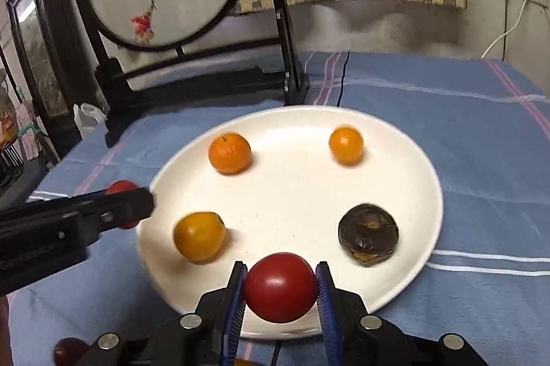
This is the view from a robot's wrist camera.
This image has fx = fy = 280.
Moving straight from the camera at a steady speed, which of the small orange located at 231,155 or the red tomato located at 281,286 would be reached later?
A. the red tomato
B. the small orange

B.

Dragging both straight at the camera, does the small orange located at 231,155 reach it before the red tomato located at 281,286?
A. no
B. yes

A.

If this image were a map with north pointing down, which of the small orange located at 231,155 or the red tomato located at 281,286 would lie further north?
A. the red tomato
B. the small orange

A.

